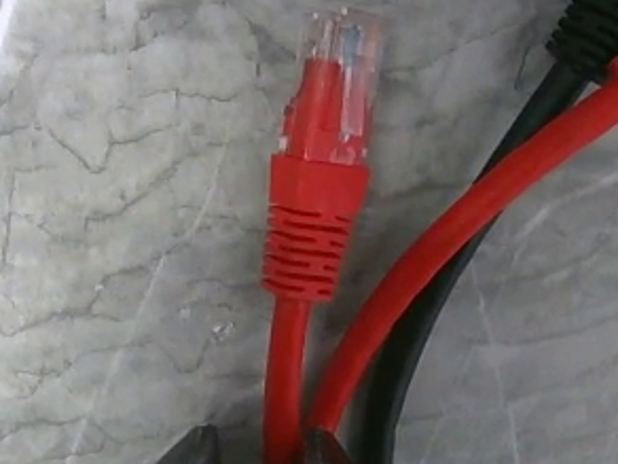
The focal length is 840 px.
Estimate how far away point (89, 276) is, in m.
0.137
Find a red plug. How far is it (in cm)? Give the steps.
Position in the image: (320, 176)
Endpoints: (307, 302), (335, 11)
Apparent size = sqrt((335 - 307)^2 + (302 - 11)^2) = 292 px
Physical size: about 4.5 cm
Distance from the camera = focal length * physical size / apparent size = 840 * 4.5 / 292 = 12.9 cm
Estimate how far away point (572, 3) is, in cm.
12.9
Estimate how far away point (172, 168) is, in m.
0.132
